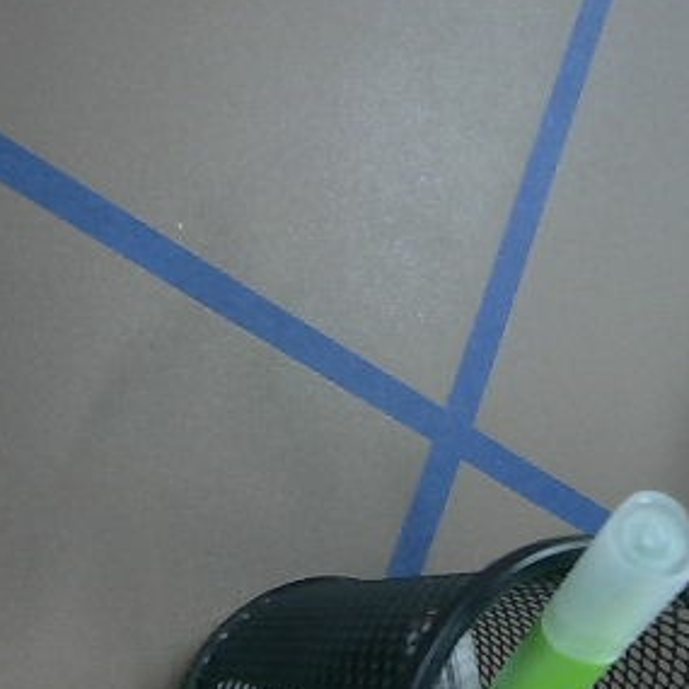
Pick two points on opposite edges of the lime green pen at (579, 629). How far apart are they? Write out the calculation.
Actual size ≈ 1.5 cm
Edges: (550, 602), (614, 661)
Size in pixels = sqrt((614 - 550)^2 + (661 - 602)^2) = 87 px
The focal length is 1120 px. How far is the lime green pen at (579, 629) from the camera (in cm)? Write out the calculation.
Depth = focal length * actual size / size in pixels = 1120 * 1.5 / 87 = 19.3 cm
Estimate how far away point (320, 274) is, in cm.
28.9
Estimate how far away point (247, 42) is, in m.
0.289
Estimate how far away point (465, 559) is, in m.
0.300
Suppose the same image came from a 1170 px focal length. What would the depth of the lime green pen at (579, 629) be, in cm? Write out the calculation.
Depth = focal length * actual size / size in pixels = 1170 * 1.5 / 87 = 20.2 cm
